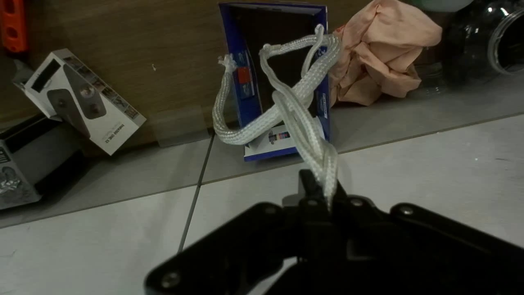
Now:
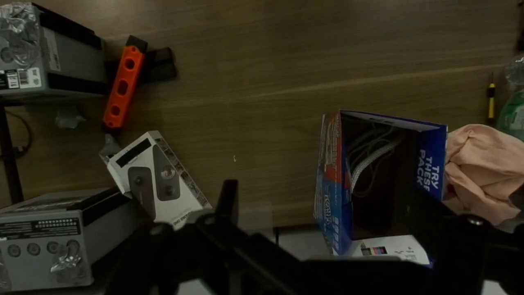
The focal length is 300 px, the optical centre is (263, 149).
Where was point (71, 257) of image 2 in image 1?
[11, 181]
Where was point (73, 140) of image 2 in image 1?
out of view
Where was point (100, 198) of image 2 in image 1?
[25, 126]
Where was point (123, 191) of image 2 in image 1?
[49, 116]
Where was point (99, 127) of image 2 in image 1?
[4, 53]
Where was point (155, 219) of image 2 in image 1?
[91, 137]
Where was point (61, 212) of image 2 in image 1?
out of view
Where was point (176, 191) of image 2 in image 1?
[101, 108]
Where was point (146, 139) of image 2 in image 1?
[53, 60]
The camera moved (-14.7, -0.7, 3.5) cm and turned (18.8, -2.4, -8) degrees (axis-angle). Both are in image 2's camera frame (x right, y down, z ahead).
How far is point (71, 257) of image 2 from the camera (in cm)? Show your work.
In image 1: (11, 181)
Lens distortion: small
With the camera's turn undone = (11, 181) rotated by (-18.8, 2.4, 8) degrees = (6, 247)
Disparity in x = 6 - 71 = -65 px
Pixels from centre = 6 - 263 = -257 px
Depth = (focal length × move right - pixels from centre × move ahead) / disparity = (300 × (-14.7) - (-257) × 3.5) / (-65) = (-4410 - (-899.5)) / (-65) = -3510.5 / (-65) = 54.0 cm
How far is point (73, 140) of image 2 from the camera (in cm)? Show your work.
In image 1: out of view, so can't triangulate
Depth ≈ 72.3 cm
